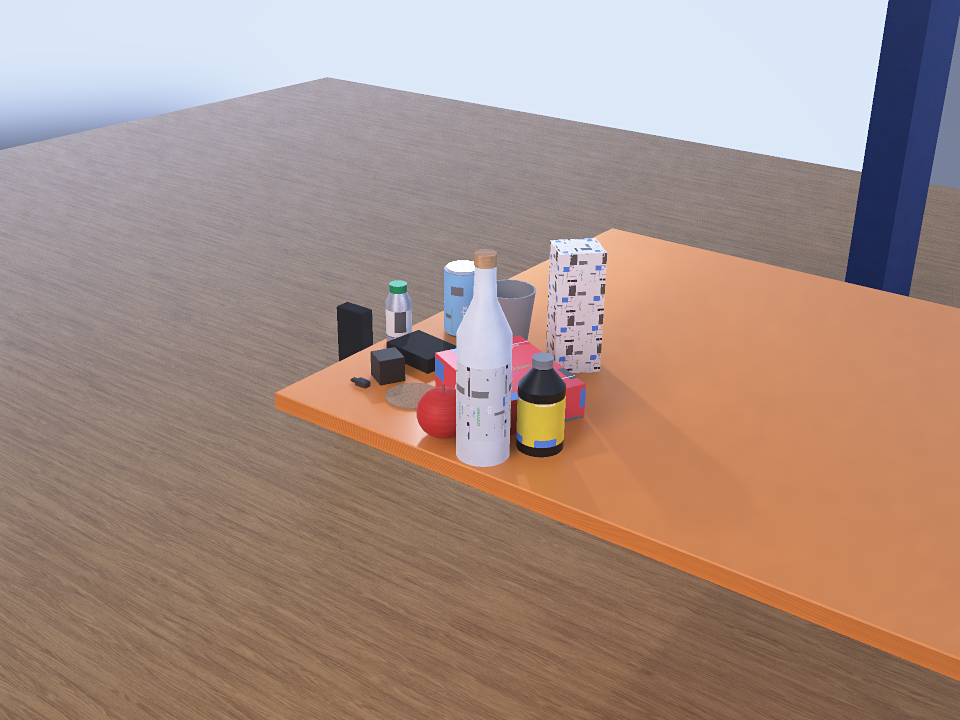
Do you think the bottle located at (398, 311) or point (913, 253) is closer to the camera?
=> The bottle located at (398, 311).
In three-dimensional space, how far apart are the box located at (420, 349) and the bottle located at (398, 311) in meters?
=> About 0.09 m.
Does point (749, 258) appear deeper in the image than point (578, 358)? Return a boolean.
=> True
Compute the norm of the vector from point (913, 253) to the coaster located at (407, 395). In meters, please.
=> About 2.98 m.
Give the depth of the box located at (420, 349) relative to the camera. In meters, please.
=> About 1.90 m.
